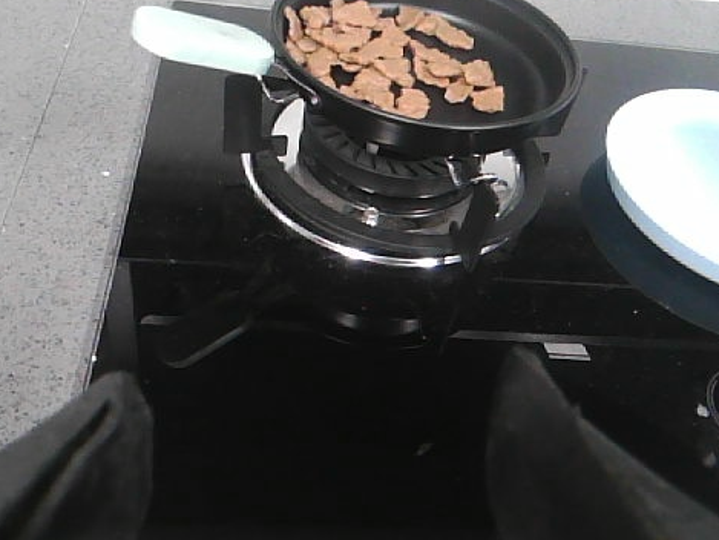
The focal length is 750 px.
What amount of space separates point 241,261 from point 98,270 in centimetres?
7.1

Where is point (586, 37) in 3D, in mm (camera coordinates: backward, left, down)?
(-616, -183, -188)

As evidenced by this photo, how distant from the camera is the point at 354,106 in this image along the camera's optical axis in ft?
1.114

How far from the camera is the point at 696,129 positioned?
20.26 inches

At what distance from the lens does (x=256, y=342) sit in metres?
0.353

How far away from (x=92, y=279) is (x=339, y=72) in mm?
165

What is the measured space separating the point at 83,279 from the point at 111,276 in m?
0.013

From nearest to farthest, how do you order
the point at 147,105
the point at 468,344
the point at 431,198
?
the point at 468,344, the point at 431,198, the point at 147,105

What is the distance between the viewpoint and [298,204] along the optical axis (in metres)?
0.399

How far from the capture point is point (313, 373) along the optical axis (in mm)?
345

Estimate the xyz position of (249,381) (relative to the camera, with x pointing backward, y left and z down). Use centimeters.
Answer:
(-33.8, 5.0, 5.0)

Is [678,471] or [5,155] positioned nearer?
[678,471]

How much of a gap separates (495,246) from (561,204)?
2.65 inches

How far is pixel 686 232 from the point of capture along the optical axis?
447 millimetres

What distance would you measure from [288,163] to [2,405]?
194 mm

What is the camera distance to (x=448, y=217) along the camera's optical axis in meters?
0.411

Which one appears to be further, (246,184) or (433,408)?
(246,184)

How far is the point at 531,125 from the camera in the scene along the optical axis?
0.354 metres

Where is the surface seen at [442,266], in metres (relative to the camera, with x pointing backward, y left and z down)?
(-0.403, -0.044, -0.002)

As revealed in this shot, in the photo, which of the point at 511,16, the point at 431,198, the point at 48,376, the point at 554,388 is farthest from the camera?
the point at 511,16

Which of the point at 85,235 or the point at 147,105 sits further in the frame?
the point at 147,105

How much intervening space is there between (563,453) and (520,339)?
28.6 centimetres

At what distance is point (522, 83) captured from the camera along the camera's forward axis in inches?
16.31
